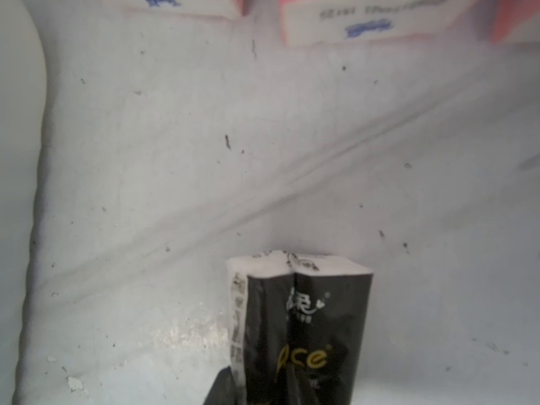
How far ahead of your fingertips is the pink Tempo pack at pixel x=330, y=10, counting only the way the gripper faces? About 3.1 cm.
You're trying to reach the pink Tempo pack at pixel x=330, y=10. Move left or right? Going by the photo, right.
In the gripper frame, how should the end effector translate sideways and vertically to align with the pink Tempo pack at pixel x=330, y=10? Shift 1.8 cm to the right and 10.3 cm up.
